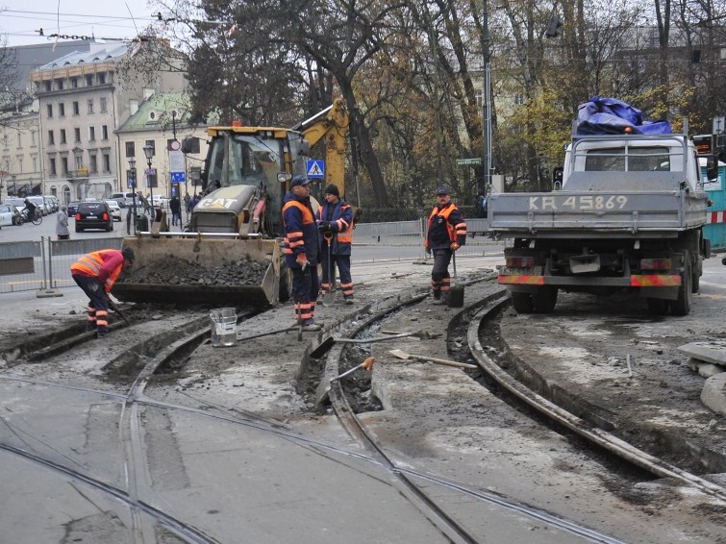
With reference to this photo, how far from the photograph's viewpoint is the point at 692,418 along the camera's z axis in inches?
273

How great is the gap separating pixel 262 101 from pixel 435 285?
21.7 m

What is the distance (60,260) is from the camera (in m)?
18.2

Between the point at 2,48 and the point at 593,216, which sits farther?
the point at 2,48

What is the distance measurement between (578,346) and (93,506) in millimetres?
6444

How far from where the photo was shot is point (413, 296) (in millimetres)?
15735

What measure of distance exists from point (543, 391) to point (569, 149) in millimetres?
7457

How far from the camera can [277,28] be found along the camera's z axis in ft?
109

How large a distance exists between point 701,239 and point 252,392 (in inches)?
372

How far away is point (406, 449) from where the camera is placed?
6.26m

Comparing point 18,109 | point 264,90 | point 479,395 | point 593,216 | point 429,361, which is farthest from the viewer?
point 18,109

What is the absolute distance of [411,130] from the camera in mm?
45512

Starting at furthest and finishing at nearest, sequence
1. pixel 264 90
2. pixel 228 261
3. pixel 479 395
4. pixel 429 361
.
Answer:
pixel 264 90, pixel 228 261, pixel 429 361, pixel 479 395

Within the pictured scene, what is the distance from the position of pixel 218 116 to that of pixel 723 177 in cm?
2051

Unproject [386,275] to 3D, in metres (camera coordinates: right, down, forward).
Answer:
(0.51, 0.07, 20.68)

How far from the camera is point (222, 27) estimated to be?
3417 centimetres

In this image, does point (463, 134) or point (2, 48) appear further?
point (463, 134)

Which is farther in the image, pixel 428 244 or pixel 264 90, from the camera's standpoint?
pixel 264 90

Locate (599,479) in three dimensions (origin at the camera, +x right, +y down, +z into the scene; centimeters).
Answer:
(144, 126, 565)

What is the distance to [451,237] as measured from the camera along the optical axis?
1416 centimetres

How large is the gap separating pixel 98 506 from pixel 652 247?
8.87m

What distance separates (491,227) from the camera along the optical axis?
40.2ft

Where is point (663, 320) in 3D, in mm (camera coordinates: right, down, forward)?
(3997, 645, 12325)
